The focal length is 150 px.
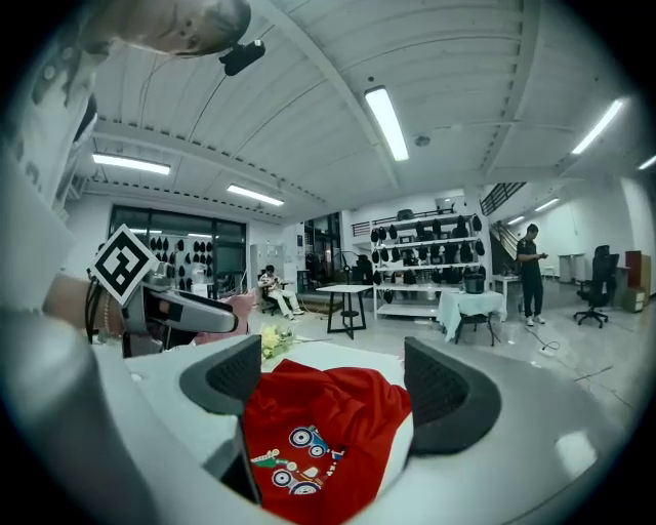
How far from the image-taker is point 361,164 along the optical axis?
8.057 feet

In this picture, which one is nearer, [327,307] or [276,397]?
[276,397]

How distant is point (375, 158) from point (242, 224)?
4105 millimetres

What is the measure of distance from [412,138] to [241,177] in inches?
119.54

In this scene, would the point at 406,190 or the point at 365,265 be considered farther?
the point at 365,265

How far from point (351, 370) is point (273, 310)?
3856mm

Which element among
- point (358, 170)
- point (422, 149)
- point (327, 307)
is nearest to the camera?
point (422, 149)

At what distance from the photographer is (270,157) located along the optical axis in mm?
2140

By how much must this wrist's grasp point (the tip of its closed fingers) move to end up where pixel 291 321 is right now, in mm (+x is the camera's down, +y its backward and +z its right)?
(1175, -3032, -744)

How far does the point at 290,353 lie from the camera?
49.1 cm

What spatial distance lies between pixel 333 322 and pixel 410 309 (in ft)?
5.085

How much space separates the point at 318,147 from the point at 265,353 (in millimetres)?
2582

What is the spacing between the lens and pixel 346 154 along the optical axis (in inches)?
86.53

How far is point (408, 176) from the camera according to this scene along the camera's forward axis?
108.08 inches

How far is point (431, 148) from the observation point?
185.8 cm

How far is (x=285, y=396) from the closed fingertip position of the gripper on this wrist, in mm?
277

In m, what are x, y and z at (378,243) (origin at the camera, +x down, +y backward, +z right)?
(-0.396, -2.964, 1.019)

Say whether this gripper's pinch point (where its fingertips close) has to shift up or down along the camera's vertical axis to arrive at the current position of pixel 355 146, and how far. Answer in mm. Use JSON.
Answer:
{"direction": "up", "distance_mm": 1828}

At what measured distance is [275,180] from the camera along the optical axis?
2.724m

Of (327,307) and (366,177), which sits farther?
(327,307)

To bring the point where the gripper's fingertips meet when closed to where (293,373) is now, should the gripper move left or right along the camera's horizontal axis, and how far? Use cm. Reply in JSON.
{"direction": "left", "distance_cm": 6.6}

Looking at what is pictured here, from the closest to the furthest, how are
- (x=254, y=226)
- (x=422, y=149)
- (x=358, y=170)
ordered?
(x=422, y=149)
(x=358, y=170)
(x=254, y=226)

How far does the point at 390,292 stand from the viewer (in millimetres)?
2810

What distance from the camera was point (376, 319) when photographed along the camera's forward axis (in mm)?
2926

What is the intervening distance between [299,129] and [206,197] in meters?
2.898

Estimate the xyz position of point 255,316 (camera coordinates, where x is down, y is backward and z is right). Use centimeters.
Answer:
(125.6, -340.6, -169.6)

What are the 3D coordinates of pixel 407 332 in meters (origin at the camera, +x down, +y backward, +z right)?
(1.098, -2.187, 1.275)
